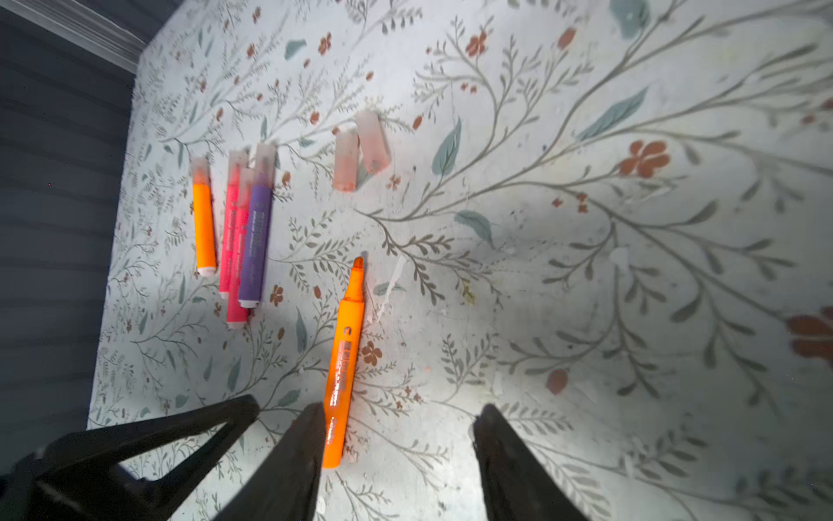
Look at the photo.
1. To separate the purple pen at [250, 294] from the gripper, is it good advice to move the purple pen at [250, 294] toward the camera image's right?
no
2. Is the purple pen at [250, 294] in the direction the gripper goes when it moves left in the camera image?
yes
